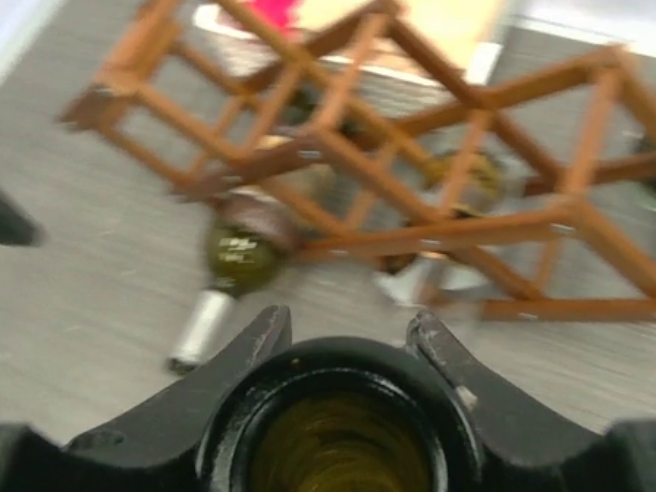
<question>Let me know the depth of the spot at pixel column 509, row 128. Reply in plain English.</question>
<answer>In this image, the depth of the spot at pixel column 509, row 128 is roughly 46.6 cm.</answer>
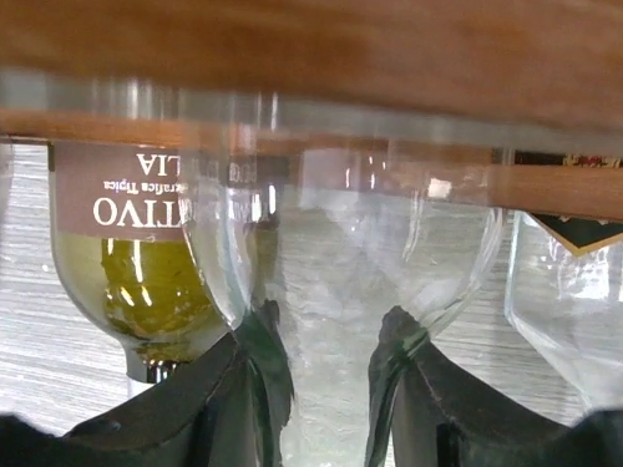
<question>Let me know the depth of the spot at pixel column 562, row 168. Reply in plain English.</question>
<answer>In this image, the depth of the spot at pixel column 562, row 168 is roughly 9.2 cm.</answer>
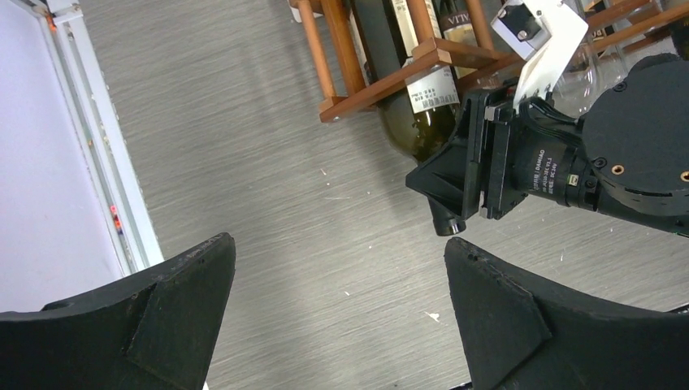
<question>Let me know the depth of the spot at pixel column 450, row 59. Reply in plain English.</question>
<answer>In this image, the depth of the spot at pixel column 450, row 59 is roughly 25.7 cm.</answer>
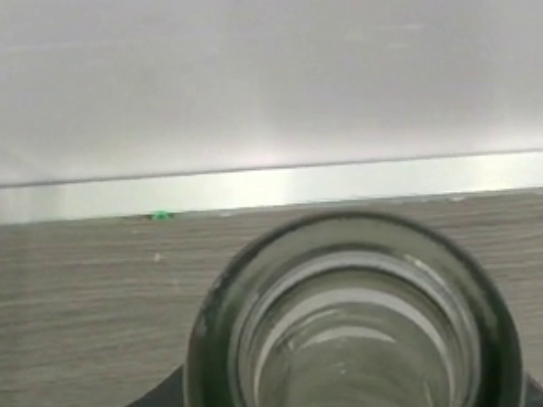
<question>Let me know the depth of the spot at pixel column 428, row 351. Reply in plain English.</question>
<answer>In this image, the depth of the spot at pixel column 428, row 351 is roughly 10.4 cm.</answer>
